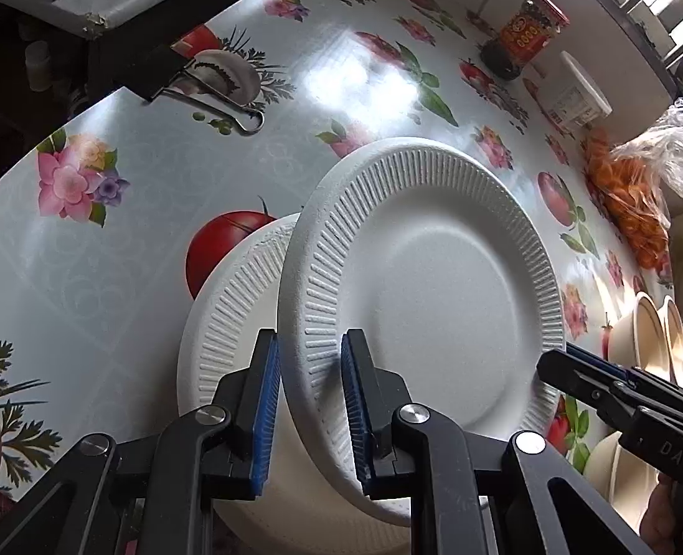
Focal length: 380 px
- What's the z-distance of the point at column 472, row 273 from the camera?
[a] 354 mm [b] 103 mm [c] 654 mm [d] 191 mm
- d
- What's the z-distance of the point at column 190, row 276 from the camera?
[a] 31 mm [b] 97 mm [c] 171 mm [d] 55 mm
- c
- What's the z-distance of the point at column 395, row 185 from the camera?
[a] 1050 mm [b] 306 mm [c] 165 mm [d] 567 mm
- c
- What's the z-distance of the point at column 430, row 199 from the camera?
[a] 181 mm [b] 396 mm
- a
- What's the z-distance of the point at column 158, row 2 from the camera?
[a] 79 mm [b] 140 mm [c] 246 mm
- c
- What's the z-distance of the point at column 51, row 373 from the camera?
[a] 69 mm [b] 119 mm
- b
